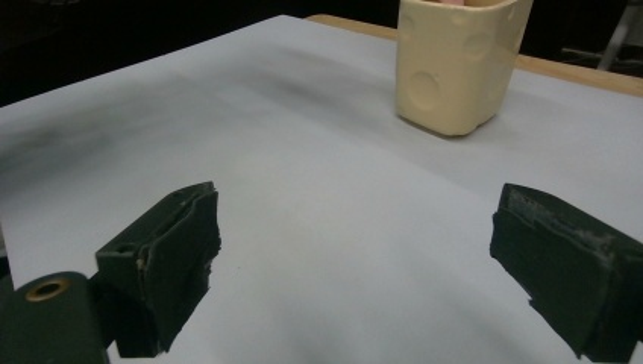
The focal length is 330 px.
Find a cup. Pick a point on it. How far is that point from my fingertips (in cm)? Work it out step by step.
Where the fingertips would meet: at (347, 200), depth ≈ 11.2 cm
Cup: at (455, 69), depth ≈ 25.0 cm
Forward = object depth - fingertip depth = 25.0 - 11.2 = 13.8 cm
Right of the fingertips ≈ 9.4 cm
Down from the fingertips ≈ -9.2 cm
Total distance = sqrt(forward^2 + right^2 + down^2) = sqrt(13.8^2 + 9.4^2 + (-9.2)^2) = 19.1 cm
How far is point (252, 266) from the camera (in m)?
0.213
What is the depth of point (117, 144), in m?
0.342
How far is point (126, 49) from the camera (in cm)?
60.5
